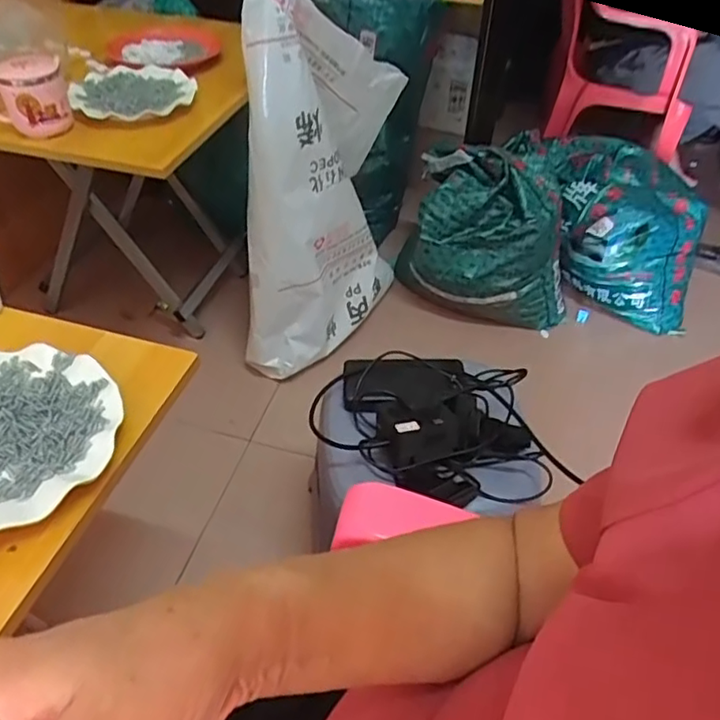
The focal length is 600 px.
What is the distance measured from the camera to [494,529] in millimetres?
354

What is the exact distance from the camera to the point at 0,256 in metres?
1.229

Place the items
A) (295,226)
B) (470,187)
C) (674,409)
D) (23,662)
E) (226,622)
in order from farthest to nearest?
(470,187), (295,226), (674,409), (226,622), (23,662)

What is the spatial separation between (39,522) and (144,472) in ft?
1.975

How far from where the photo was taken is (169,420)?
104.9cm

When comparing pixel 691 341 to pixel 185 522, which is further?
pixel 691 341

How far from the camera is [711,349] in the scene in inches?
50.09

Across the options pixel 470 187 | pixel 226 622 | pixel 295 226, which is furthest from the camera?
pixel 470 187

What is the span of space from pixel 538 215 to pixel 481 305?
206 millimetres

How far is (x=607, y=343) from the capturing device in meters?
1.264

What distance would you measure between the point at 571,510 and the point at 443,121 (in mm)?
1506

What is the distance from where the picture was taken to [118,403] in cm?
47.4

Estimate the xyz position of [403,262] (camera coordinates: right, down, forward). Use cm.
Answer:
(9.2, -20.8, 128.7)

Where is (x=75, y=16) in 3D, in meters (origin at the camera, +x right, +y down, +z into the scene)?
(-0.572, -0.689, 1.212)

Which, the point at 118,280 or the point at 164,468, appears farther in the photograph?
the point at 118,280

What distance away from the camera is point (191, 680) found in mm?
190

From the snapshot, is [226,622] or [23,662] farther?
[226,622]

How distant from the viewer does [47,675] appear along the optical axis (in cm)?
18.1

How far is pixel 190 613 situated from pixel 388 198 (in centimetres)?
127.2

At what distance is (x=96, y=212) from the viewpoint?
1050 millimetres

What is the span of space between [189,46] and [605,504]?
102.8 cm

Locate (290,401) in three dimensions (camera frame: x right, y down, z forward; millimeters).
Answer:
(-129, 78, 1130)

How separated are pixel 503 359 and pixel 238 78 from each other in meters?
0.763
